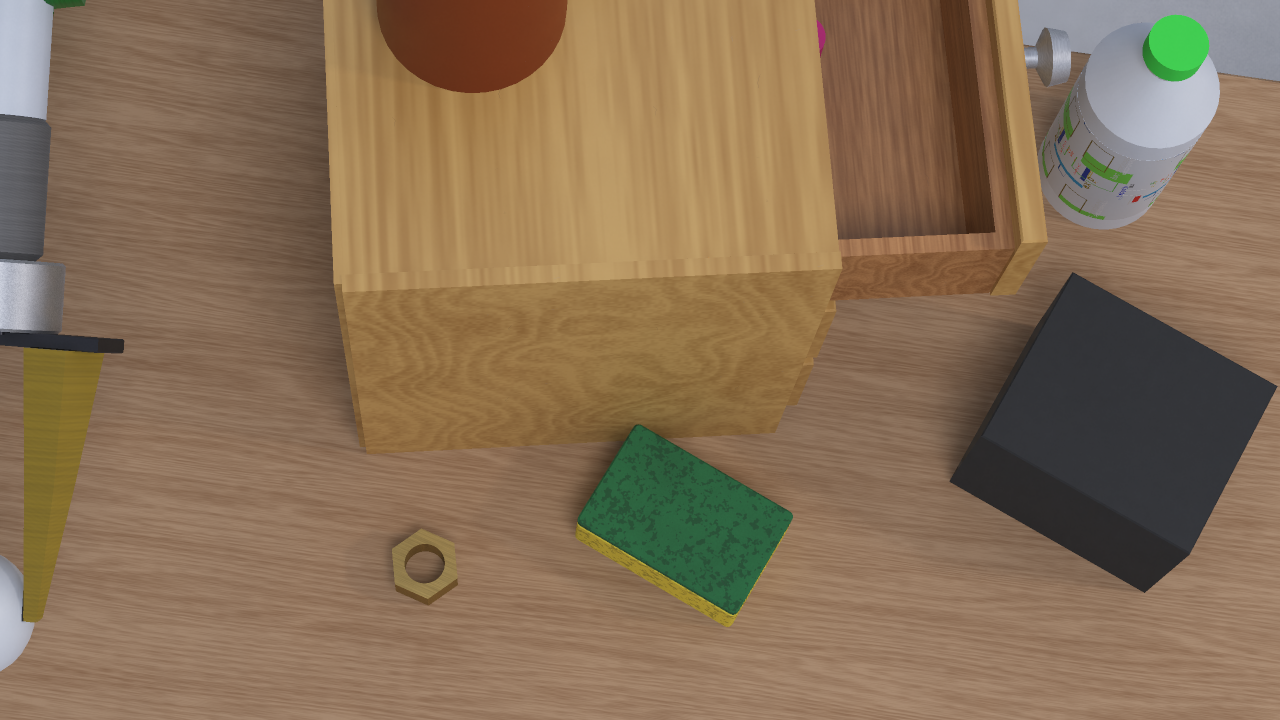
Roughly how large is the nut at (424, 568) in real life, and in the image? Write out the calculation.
Real span ≈ 3.9 cm
Edges: (421, 529), (428, 605)
Span in the image = √((428 − 421)² + (605 − 529)²) = 76 px
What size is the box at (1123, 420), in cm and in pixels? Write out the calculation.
Real span ≈ 13.0 cm
Edges: (1056, 541), (1175, 329)
Span in the image = √((1175 − 1056)² + (541 − 329)²) = 243 px
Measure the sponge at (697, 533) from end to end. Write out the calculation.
Real span ≈ 9.5 cm
Edges: (602, 477), (762, 572)
Span in the image = √((762 − 602)² + (572 − 477)²) = 186 px
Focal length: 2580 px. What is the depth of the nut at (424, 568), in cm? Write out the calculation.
Distance = focal length × real span ÷ span in the image = 2580 × 3.9 ÷ 76 = 132.4 cm
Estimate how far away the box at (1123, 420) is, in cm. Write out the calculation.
Distance = focal length × real span ÷ span in the image = 2580 × 13.0 ÷ 243 = 138.0 cm
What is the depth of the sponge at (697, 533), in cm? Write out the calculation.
Distance = focal length × real span ÷ span in the image = 2580 × 9.5 ÷ 186 = 131.8 cm
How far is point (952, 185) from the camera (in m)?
1.222
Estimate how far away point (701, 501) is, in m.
1.316
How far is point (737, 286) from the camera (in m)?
1.131
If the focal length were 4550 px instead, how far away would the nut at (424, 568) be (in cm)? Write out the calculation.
Distance = focal length × real span ÷ span in the image = 4550 × 3.9 ÷ 76 = 233.5 cm
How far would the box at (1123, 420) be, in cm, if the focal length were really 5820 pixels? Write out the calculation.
Distance = focal length × real span ÷ span in the image = 5820 × 13.0 ÷ 243 = 311.4 cm
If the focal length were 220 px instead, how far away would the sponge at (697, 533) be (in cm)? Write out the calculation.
Distance = focal length × real span ÷ span in the image = 220 × 9.5 ÷ 186 = 11.2 cm
